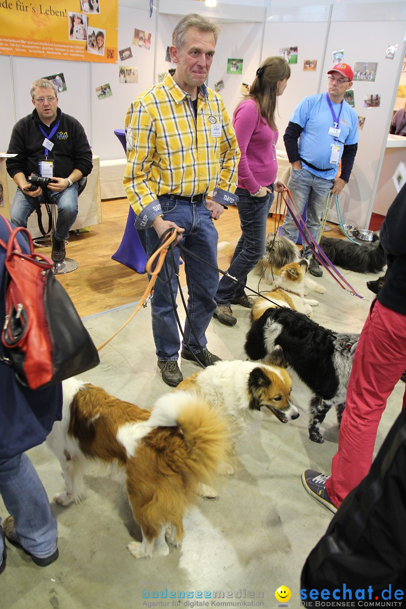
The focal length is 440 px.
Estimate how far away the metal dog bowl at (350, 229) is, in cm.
583.4
